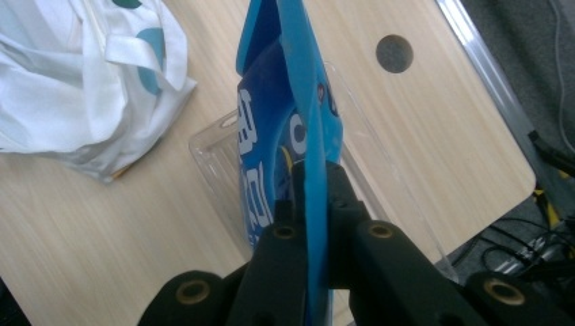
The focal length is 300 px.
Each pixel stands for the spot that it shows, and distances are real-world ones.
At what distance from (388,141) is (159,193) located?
10.89 inches

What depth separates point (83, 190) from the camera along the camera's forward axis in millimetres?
324

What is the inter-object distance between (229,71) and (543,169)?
118.8cm

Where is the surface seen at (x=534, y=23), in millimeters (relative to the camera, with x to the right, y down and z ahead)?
(879, -493, 1039)

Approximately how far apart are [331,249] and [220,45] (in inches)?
12.78

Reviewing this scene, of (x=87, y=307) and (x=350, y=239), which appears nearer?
(x=350, y=239)

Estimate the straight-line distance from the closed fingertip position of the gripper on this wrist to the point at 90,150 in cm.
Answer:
24.9

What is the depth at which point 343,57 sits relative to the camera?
359 mm

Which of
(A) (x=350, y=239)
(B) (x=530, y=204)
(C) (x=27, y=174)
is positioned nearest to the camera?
(A) (x=350, y=239)

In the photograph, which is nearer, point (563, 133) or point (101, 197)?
point (101, 197)

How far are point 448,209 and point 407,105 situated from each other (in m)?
0.140

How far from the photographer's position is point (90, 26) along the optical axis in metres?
0.275

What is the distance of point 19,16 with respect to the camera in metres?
0.321

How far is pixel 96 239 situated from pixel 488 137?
0.484 metres

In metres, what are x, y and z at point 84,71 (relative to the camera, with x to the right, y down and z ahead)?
(-0.194, -0.088, 0.281)

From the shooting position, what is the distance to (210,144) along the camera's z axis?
340 mm

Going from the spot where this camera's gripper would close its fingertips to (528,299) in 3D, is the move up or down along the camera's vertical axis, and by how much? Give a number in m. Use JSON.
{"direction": "down", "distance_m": 0.018}

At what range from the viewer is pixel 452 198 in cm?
36.6

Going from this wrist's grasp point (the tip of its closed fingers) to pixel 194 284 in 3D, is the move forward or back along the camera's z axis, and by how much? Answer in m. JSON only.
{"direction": "back", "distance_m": 0.055}

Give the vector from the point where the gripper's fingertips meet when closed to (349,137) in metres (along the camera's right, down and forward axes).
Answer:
(0.066, -0.037, 0.244)

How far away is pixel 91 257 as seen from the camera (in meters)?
0.321

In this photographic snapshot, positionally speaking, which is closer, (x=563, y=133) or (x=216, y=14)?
(x=216, y=14)

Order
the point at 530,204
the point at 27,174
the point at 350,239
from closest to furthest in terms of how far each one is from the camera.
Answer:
the point at 350,239 < the point at 27,174 < the point at 530,204

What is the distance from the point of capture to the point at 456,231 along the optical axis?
36.5cm

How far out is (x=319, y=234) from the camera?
7.6 cm

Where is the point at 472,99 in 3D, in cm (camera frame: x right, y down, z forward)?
(23.7, -8.1, 37.4)

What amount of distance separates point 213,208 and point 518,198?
383mm
